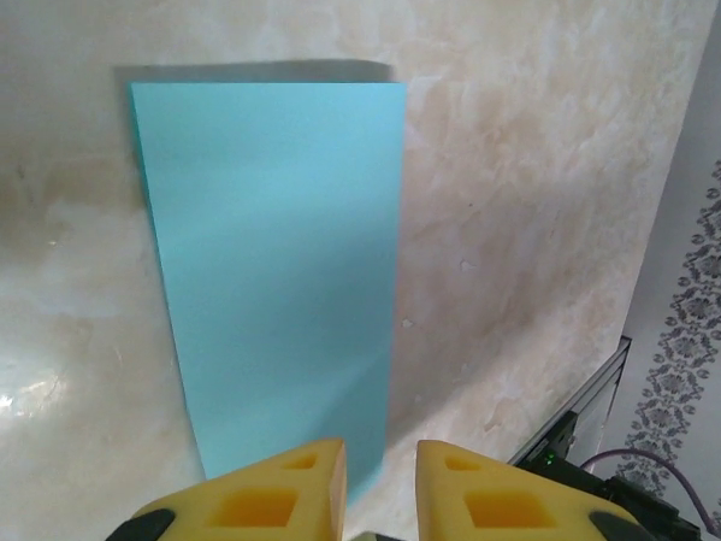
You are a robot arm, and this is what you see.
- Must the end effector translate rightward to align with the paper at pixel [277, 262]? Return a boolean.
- false
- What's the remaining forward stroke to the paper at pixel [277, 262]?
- approximately 8.1 centimetres
